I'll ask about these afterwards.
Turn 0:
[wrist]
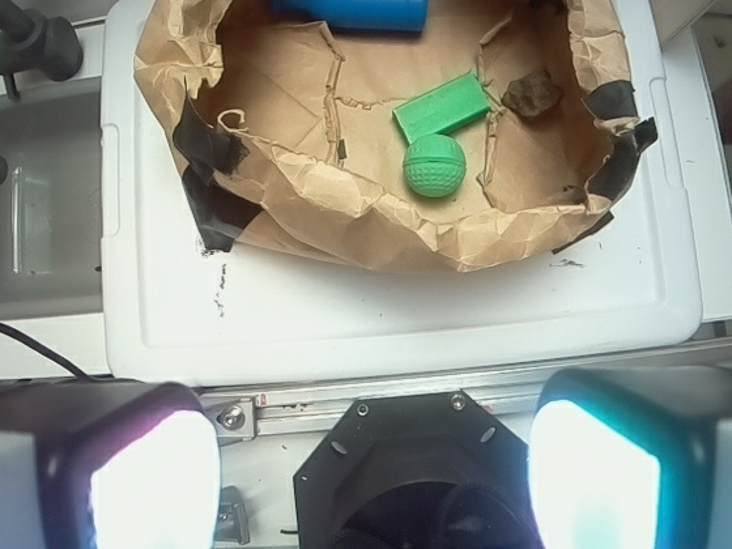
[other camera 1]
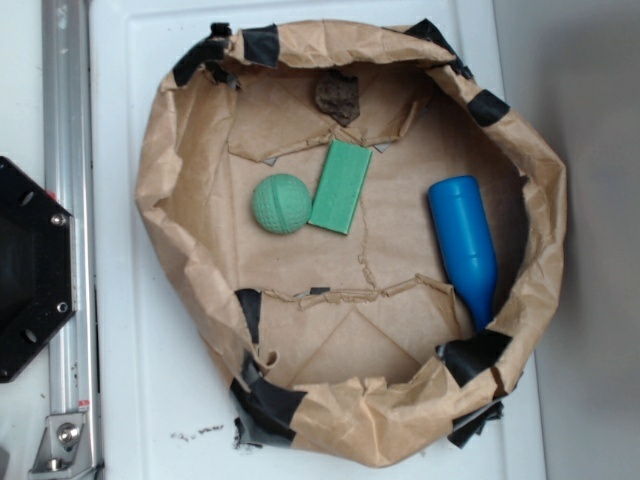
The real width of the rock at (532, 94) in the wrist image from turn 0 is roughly 3.2 cm.
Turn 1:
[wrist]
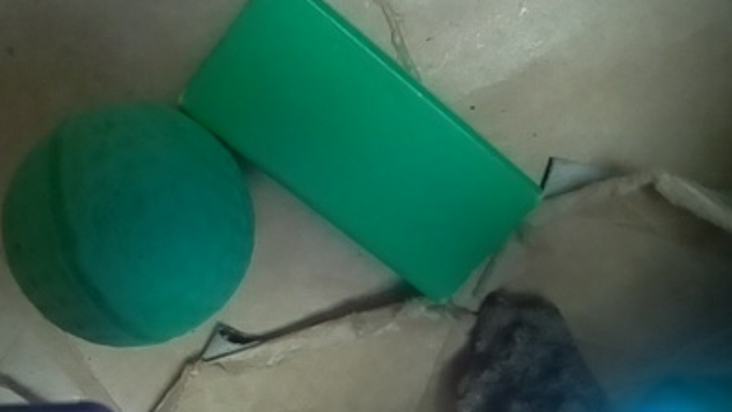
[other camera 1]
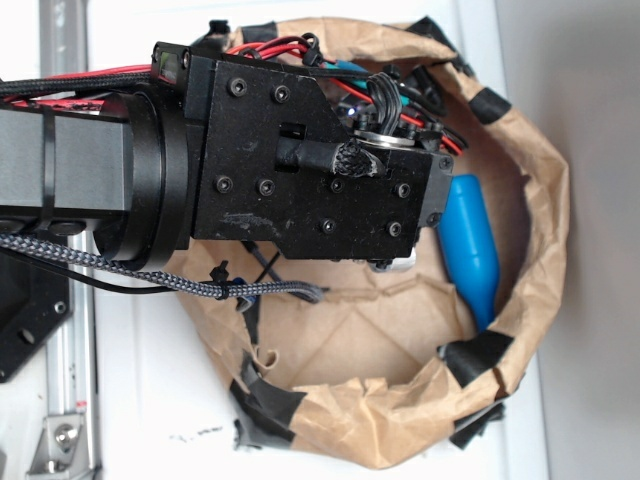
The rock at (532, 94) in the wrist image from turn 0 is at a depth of 28.0 cm.
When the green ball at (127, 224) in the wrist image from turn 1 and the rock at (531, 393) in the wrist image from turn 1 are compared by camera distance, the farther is the rock.
